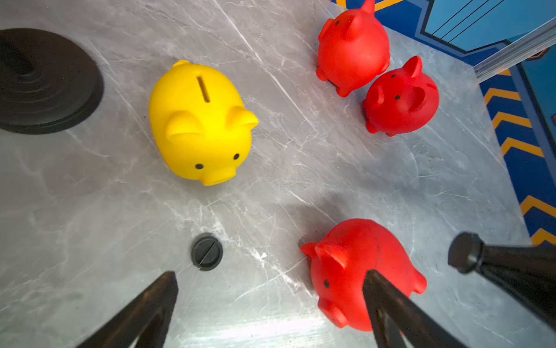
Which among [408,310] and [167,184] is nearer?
[408,310]

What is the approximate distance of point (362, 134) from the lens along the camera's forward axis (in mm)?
375

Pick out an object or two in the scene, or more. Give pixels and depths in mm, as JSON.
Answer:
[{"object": "microphone stand", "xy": [45, 81], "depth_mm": 204}]

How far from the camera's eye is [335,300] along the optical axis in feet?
0.673

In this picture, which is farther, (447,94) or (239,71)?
(447,94)

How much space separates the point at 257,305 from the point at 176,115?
221 mm

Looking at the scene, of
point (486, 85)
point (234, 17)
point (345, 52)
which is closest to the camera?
point (345, 52)

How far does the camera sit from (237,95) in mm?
200

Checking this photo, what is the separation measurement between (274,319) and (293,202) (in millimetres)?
140

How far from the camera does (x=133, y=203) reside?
0.726 ft

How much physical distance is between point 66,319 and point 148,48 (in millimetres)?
305

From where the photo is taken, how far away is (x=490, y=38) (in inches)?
22.48

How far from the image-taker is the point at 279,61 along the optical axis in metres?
0.348

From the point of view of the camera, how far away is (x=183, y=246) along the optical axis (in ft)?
0.746

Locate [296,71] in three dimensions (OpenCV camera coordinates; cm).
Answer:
(4.6, -17.1, 35.7)

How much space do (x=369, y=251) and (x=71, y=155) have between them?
336 mm

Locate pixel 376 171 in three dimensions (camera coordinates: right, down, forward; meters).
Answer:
(0.194, 0.001, 0.363)

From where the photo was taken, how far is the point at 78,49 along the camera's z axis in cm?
22.8
